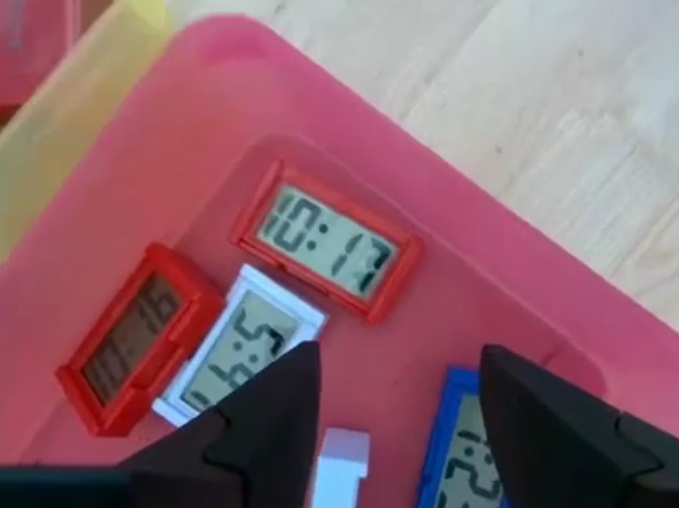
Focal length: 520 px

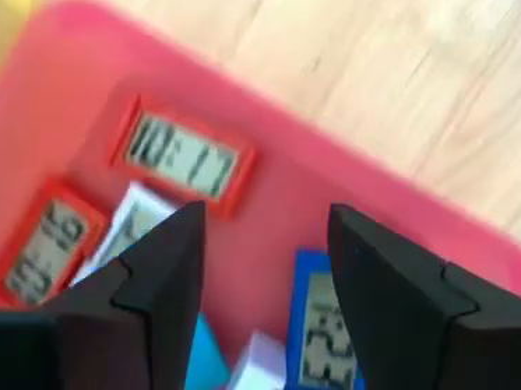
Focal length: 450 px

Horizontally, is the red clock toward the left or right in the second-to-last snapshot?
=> left
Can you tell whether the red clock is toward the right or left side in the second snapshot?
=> left
